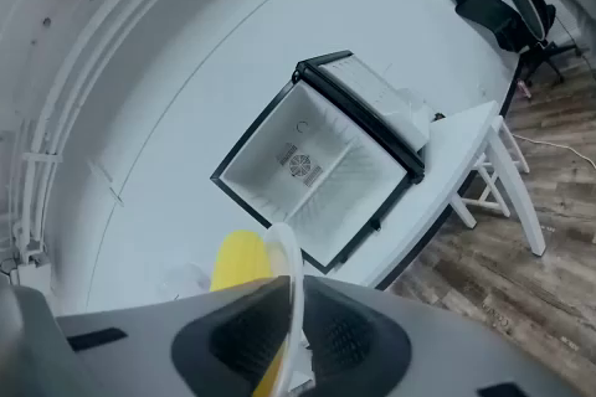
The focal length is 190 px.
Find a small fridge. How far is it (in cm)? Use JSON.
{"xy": [329, 156], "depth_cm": 72.4}
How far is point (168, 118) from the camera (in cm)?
122.9
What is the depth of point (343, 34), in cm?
114.1
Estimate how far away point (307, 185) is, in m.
0.733
